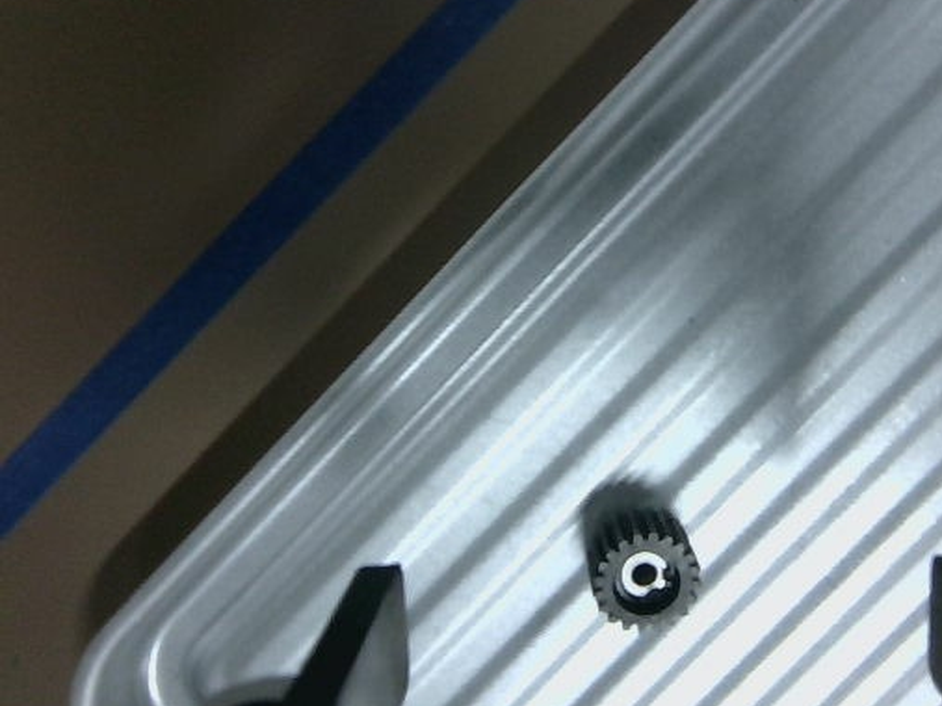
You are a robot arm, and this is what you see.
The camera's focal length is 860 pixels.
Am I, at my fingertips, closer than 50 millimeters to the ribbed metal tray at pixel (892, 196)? No
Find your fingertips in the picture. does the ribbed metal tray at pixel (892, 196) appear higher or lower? Higher
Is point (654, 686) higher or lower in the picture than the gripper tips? Lower
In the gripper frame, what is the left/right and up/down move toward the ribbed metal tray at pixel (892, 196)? Right by 47 millimeters and up by 70 millimeters
